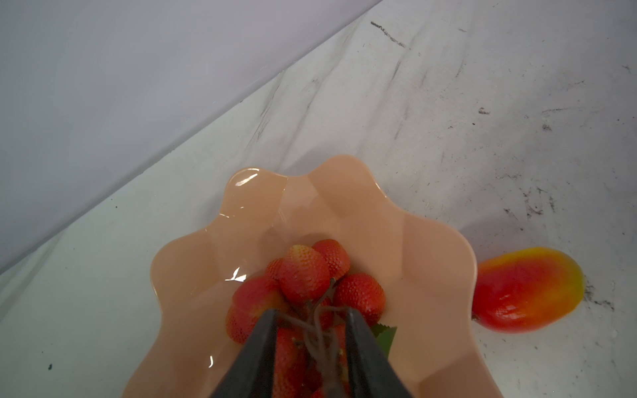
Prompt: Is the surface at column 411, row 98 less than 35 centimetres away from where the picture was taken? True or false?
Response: true

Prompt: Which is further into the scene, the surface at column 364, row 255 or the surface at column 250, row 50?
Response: the surface at column 250, row 50

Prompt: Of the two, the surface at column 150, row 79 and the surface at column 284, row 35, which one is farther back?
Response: the surface at column 284, row 35

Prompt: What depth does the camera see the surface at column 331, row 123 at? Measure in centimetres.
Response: 28.1 centimetres

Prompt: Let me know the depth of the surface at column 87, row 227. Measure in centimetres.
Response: 31.1 centimetres

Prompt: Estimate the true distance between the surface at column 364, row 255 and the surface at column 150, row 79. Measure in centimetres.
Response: 32.0 centimetres

